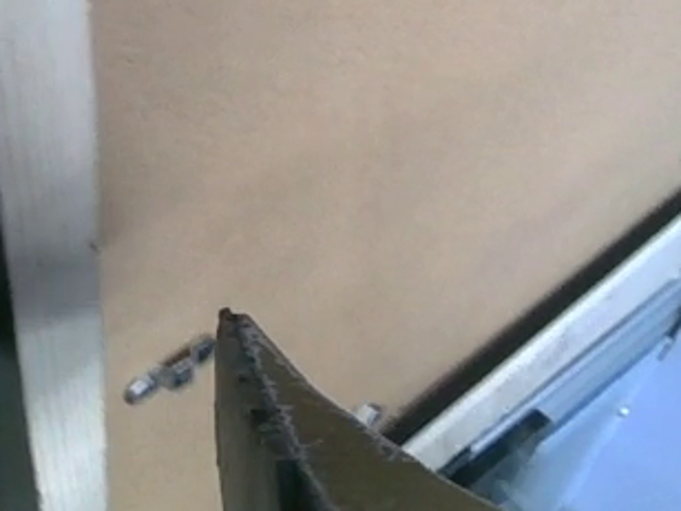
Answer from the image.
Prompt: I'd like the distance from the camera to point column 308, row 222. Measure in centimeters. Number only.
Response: 20.7

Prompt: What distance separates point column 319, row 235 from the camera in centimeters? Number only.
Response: 21.3

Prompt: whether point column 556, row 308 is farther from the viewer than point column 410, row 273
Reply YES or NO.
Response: YES.

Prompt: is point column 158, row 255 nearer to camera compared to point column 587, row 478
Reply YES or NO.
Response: YES.

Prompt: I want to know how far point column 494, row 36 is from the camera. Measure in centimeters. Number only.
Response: 22.3

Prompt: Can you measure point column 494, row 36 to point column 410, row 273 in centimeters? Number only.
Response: 7.1

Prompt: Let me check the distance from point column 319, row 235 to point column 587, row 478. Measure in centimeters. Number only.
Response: 67.2

